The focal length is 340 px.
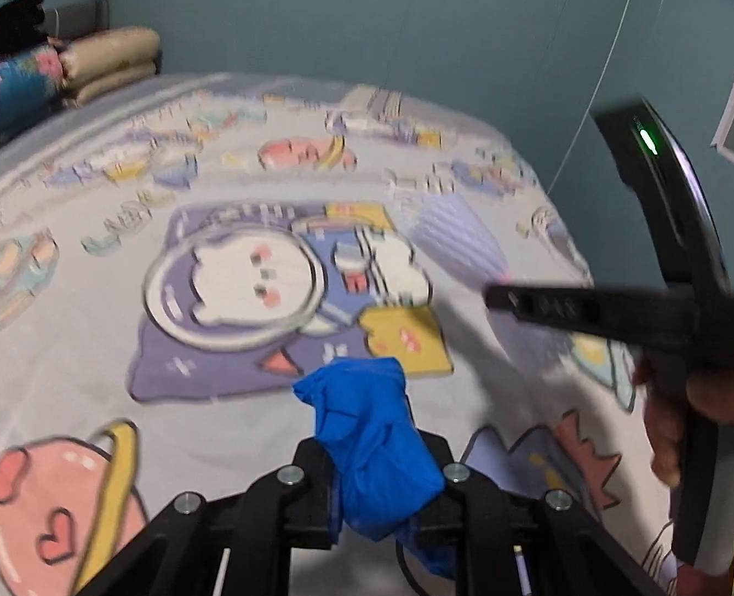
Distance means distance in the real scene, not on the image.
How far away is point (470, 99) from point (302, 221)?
49.60 inches

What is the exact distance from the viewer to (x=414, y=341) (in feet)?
0.880

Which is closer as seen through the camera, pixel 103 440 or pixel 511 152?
pixel 103 440

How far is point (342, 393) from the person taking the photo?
92 millimetres

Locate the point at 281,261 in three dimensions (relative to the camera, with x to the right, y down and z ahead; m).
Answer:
(-0.080, -0.035, 0.306)

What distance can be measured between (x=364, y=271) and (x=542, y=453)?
223 mm

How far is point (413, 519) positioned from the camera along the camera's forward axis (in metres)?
0.064

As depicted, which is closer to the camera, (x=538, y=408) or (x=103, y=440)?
(x=103, y=440)

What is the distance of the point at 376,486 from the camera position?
0.070 metres

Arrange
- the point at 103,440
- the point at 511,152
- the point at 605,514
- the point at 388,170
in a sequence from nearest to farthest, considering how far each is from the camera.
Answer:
the point at 103,440, the point at 605,514, the point at 388,170, the point at 511,152

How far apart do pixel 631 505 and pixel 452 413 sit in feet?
0.636

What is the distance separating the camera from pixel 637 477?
0.649 ft

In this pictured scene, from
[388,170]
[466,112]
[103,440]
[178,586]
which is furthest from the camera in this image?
[466,112]

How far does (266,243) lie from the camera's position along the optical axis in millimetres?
321

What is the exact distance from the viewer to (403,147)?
1.986 ft

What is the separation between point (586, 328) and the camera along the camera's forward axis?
0.107 metres

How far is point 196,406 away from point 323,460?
0.149 meters

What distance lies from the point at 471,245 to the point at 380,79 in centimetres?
136.1

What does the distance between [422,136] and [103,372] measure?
72.4cm

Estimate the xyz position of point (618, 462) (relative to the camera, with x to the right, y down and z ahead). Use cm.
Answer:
(22.4, 13.9, 20.8)

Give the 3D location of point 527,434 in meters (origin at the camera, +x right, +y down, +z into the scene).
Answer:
(0.124, 0.103, 0.222)

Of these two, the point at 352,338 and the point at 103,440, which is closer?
the point at 103,440

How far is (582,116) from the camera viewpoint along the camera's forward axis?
3.654ft
